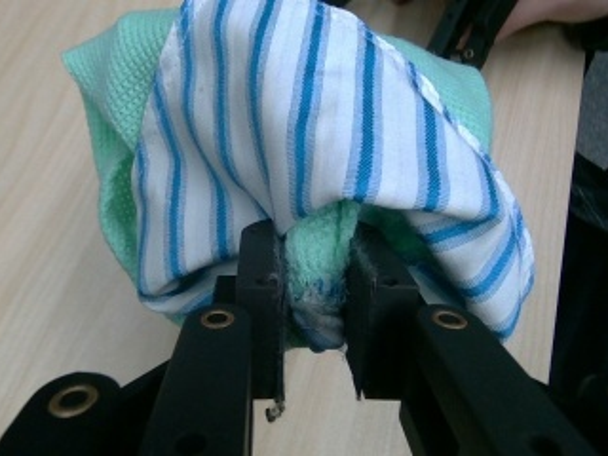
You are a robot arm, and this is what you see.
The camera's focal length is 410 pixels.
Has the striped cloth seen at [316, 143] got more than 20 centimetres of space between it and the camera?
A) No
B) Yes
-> A) No
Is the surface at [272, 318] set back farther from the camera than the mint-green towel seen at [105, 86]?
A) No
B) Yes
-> A) No
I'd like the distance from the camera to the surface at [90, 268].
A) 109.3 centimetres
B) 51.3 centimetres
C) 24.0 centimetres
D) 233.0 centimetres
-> C) 24.0 centimetres
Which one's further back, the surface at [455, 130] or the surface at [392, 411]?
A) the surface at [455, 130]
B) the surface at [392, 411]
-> B) the surface at [392, 411]
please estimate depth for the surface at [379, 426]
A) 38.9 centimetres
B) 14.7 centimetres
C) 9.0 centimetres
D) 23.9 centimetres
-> D) 23.9 centimetres
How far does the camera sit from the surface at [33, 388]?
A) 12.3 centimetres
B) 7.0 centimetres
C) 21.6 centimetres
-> C) 21.6 centimetres
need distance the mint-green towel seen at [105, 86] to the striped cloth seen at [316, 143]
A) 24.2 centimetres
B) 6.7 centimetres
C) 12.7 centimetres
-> B) 6.7 centimetres
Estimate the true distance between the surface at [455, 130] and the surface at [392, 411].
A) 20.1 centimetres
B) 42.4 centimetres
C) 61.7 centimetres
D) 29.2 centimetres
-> A) 20.1 centimetres
